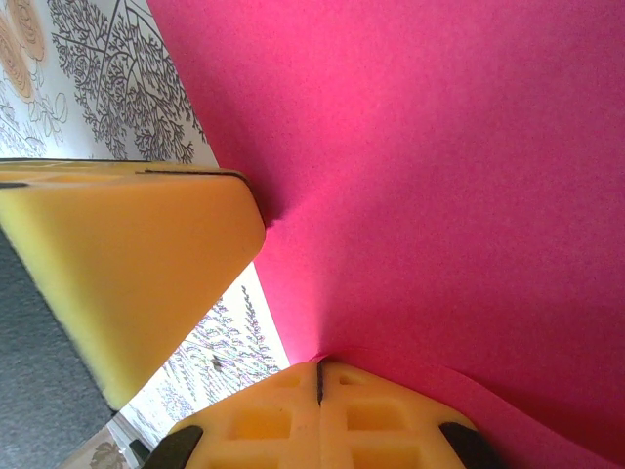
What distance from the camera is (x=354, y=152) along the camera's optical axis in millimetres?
60

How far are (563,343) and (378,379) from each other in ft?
0.124

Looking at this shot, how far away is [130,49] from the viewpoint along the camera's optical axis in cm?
9.5

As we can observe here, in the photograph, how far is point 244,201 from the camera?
72 mm

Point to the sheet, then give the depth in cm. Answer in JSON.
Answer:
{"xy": [430, 166], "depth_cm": 5.2}

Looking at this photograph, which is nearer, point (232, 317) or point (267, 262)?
point (267, 262)

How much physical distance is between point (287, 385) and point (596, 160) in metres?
0.064

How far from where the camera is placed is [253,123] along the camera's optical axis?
73mm

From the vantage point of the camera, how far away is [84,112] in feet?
0.436

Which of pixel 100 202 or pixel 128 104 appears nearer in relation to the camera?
pixel 100 202

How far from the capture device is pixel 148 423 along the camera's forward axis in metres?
0.324

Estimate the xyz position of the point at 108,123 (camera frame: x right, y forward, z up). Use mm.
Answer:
(-67, 122, 36)

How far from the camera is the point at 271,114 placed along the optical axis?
69mm

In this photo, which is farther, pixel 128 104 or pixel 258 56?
pixel 128 104

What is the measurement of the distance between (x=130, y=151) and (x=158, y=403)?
20.2cm

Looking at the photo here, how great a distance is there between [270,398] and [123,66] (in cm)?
9.2

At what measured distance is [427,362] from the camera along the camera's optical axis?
6.9 cm

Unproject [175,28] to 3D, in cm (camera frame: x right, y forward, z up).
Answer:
(-2.9, 7.8, 4.2)
